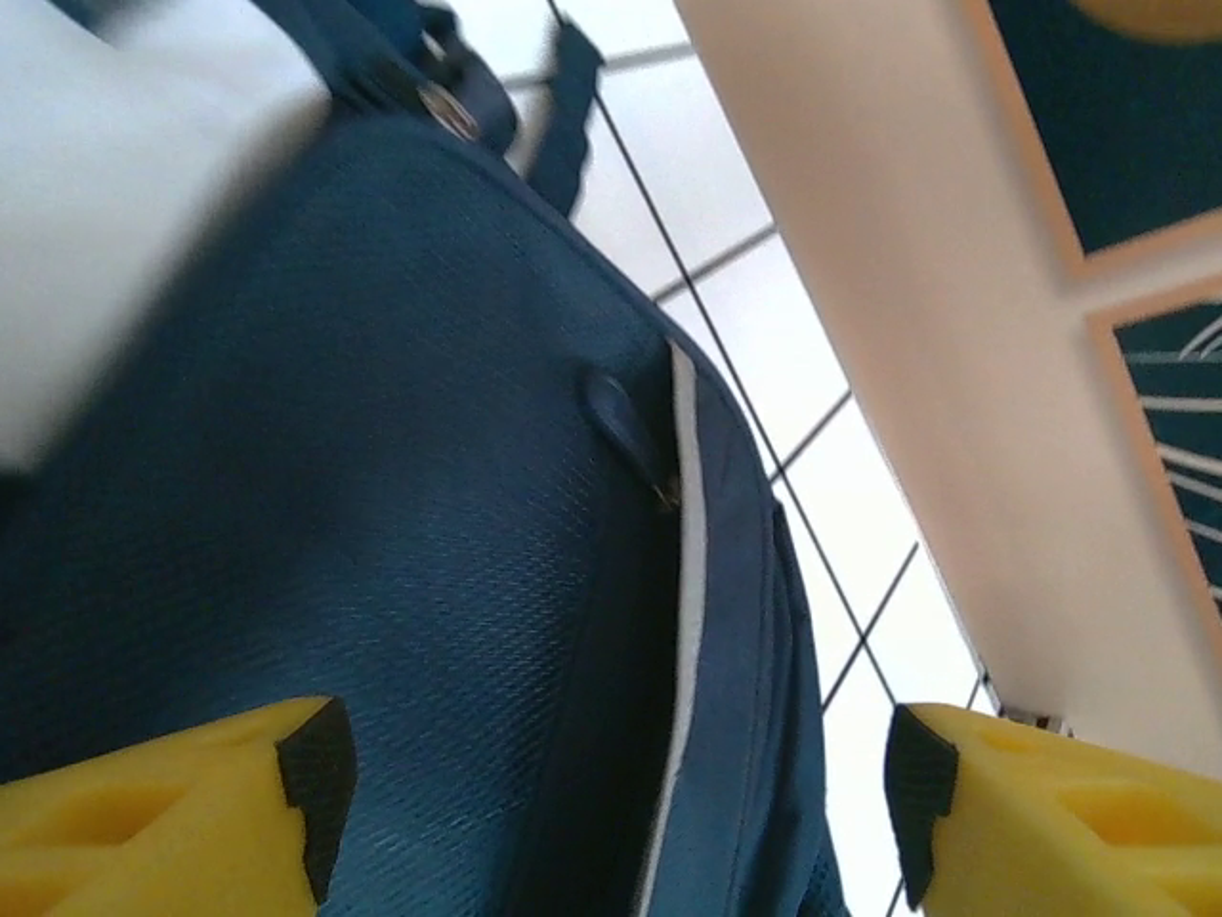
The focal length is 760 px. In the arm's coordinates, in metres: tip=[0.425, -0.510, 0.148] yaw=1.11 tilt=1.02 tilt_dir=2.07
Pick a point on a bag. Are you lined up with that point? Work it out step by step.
Bag: at (382, 533)
Going straight down, the gripper lands at: (420, 730)
Error right in the picture ≈ -0.010 m
Error up in the picture ≈ 0.032 m
Picture right, in the arm's axes = (cos(yaw), sin(yaw)) = (cos(1.11), sin(1.11)) = (0.445, 0.896)
Picture up, in the arm's axes = (-sin(yaw), cos(yaw)) = (-0.896, 0.445)
Move = error right × picture right + error up × picture up = -0.010 × (0.445, 0.896) + 0.032 × (-0.896, 0.445) = (-0.033, 0.005) m
Goal = tip + move = (0.425, -0.510) + (-0.033, 0.005) = (0.392, -0.505) m
Length of the move = √((-0.033)² + 0.005²) = 0.033 m
Lined up (within 0.02 m)? 0.033 ≥ 0.02, so no
